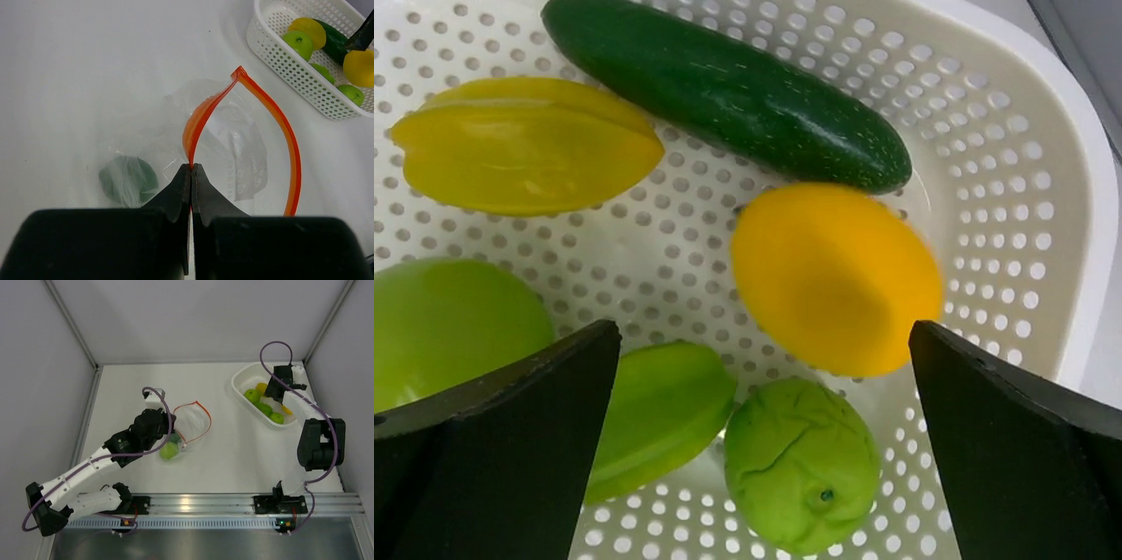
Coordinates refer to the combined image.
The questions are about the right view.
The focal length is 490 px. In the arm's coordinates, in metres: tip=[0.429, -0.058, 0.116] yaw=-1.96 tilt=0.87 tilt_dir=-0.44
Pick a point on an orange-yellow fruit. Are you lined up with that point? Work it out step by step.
Orange-yellow fruit: at (832, 277)
Going straight down, the gripper lands at: (757, 314)
Offset right in the picture ≈ 0.028 m
Offset up in the picture ≈ 0.015 m
Picture right, in the arm's axes = (cos(yaw), sin(yaw)) = (cos(-1.96), sin(-1.96)) = (-0.379, -0.925)
Picture up, in the arm's axes = (-sin(yaw), cos(yaw)) = (0.925, -0.379)
Move = offset right × picture right + offset up × picture up = 0.028 × (-0.379, -0.925) + 0.015 × (0.925, -0.379) = (0.003, -0.032) m
Target = tip + move = (0.429, -0.058) + (0.003, -0.032) = (0.432, -0.090) m
Length of the move = √(0.003² + (-0.032)²) = 0.032 m
Lined up (within 0.02 m)? 0.032 ≥ 0.02, so no
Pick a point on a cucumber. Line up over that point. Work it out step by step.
Cucumber: at (727, 90)
Going straight down, the gripper lands at: (757, 314)
Offset right in the picture ≈ -0.013 m
Offset up in the picture ≈ 0.087 m
Picture right, in the arm's axes = (cos(yaw), sin(yaw)) = (cos(-1.96), sin(-1.96)) = (-0.379, -0.925)
Picture up, in the arm's axes = (-sin(yaw), cos(yaw)) = (0.925, -0.379)
Move = offset right × picture right + offset up × picture up = -0.013 × (-0.379, -0.925) + 0.087 × (0.925, -0.379) = (0.085, -0.021) m
Target = tip + move = (0.429, -0.058) + (0.085, -0.021) = (0.514, -0.079) m
Length of the move = √(0.085² + (-0.021)²) = 0.088 m
Lined up before moving (within 0.02 m)? 0.088 ≥ 0.02, so no
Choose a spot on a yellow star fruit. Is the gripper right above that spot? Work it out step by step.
Yellow star fruit: at (525, 146)
Going straight down, the gripper lands at: (757, 314)
Offset right in the picture ≈ -0.085 m
Offset up in the picture ≈ 0.061 m
Picture right, in the arm's axes = (cos(yaw), sin(yaw)) = (cos(-1.96), sin(-1.96)) = (-0.379, -0.925)
Picture up, in the arm's axes = (-sin(yaw), cos(yaw)) = (0.925, -0.379)
Move = offset right × picture right + offset up × picture up = -0.085 × (-0.379, -0.925) + 0.061 × (0.925, -0.379) = (0.089, 0.056) m
Target = tip + move = (0.429, -0.058) + (0.089, 0.056) = (0.518, -0.002) m
Length of the move = √(0.089² + 0.056²) = 0.105 m
Lined up (within 0.02 m)? 0.105 ≥ 0.02, so no
